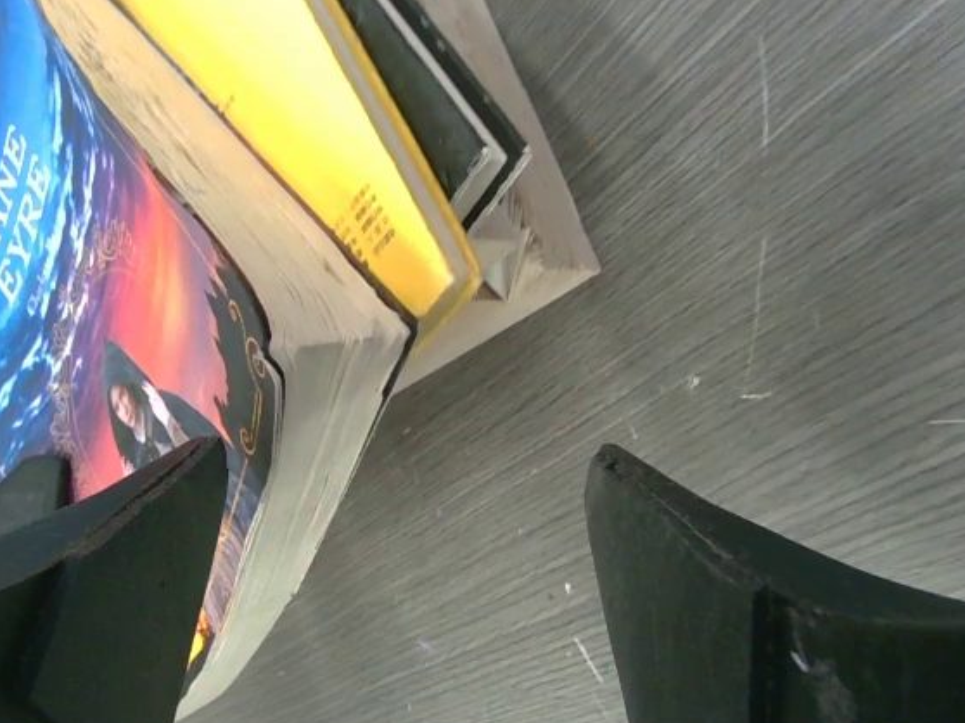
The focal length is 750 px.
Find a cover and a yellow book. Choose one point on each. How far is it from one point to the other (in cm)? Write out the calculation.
Cover: at (51, 279), depth: about 22.6 cm
Yellow book: at (229, 2), depth: about 19.1 cm
Difference in the image plane: about 9.2 cm
Depth difference = 22.6 - 19.1 = 3.5 cm
Distance = sqrt(difference in the image plane^2 + depth difference^2) = sqrt(9.2^2 + 3.5^2) = 9.8 cm
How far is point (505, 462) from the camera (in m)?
0.274
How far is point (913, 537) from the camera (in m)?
0.182
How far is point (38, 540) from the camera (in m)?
0.093
